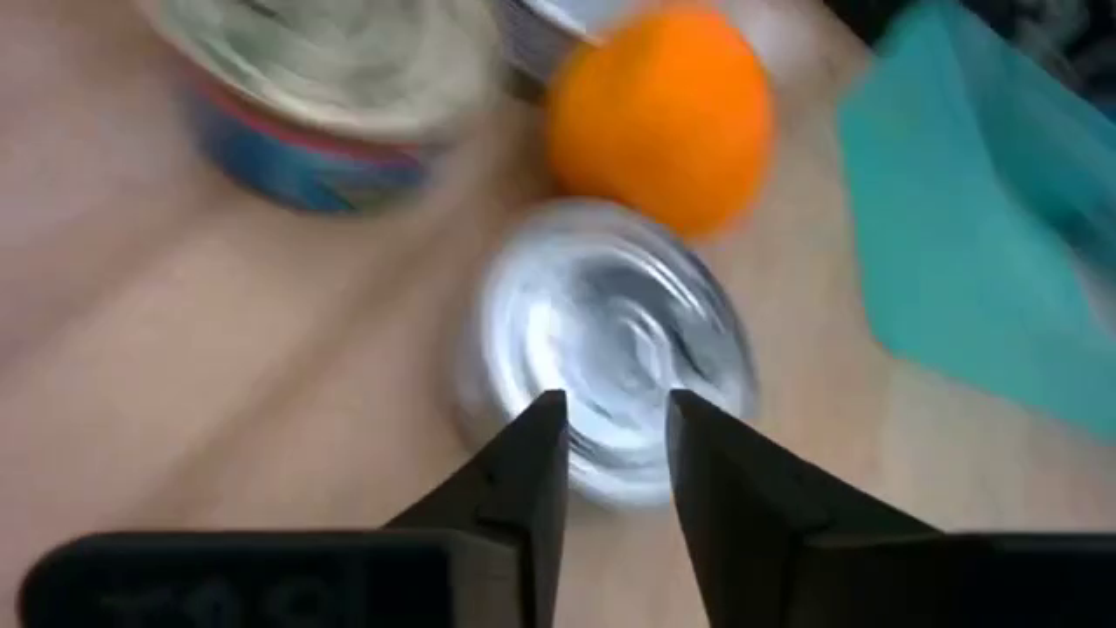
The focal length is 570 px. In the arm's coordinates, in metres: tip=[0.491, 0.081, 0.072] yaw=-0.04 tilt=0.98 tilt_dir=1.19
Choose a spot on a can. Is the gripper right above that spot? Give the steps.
Can: at (602, 323)
Spot straight below the gripper: (498, 485)
Error right in the picture: about 0.013 m
Error up in the picture: about 0.035 m
Picture right, in the arm's axes = (cos(yaw), sin(yaw)) = (cos(-0.04), sin(-0.04)) = (0.999, -0.040)
Picture up, in the arm's axes = (-sin(yaw), cos(yaw)) = (0.040, 0.999)
Move = error right * picture right + error up * picture up = 0.013 * (0.999, -0.040) + 0.035 * (0.040, 0.999) = (0.014, 0.034) m
Target = tip + move = (0.491, 0.081) + (0.014, 0.034) = (0.505, 0.115) m
Length of the move = sqrt(0.014^2 + 0.034^2) = 0.037 m
Lined up (within 0.02 m)? 0.037 >= 0.02, so no
